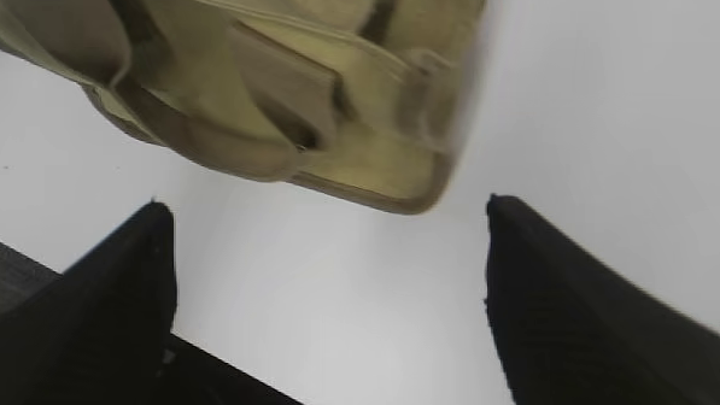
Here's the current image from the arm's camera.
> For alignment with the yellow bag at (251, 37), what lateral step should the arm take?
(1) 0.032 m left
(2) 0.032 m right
(1) 0.032 m left
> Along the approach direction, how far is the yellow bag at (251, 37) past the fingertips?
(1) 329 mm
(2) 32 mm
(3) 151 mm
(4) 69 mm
(3) 151 mm
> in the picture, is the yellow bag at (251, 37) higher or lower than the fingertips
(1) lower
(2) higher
(2) higher
